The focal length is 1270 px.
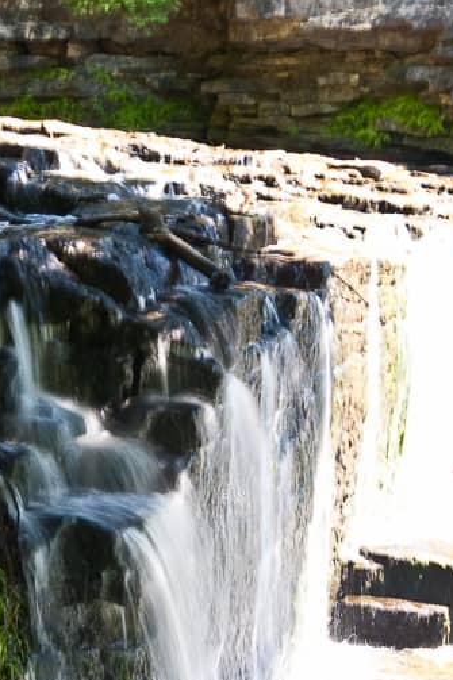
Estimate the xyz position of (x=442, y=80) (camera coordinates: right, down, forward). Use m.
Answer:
(3.01, -3.62, 18.13)

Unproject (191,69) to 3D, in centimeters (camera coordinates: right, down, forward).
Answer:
(-54, -409, 1939)

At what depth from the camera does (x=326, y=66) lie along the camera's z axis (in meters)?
18.5

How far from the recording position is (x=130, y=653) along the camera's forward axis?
5777 mm

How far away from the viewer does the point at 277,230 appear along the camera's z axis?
426 inches

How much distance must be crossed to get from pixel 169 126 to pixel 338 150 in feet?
8.40

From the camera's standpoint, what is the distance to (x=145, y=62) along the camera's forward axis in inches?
762

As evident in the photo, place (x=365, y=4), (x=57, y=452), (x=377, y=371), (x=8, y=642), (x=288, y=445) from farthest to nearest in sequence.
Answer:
(x=365, y=4), (x=377, y=371), (x=288, y=445), (x=57, y=452), (x=8, y=642)

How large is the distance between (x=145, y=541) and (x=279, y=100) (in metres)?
13.6

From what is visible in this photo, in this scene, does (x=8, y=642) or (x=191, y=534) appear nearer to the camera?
(x=8, y=642)

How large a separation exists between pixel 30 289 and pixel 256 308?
170 centimetres

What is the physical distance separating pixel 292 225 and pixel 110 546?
19.1 feet

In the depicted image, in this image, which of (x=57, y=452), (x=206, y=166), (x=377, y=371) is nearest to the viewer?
(x=57, y=452)

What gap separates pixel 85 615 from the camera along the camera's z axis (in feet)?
18.3

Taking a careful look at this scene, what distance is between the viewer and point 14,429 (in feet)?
21.1

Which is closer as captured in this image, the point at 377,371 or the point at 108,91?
the point at 377,371

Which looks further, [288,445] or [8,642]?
[288,445]

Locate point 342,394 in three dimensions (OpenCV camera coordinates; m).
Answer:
(0.87, 0.41, 9.56)

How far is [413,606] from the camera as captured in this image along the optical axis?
8.48 m

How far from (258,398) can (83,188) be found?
3.43m

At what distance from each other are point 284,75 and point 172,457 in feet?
42.2

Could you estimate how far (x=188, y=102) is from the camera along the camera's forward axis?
19.5 metres

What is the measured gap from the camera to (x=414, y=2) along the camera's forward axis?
17.6m
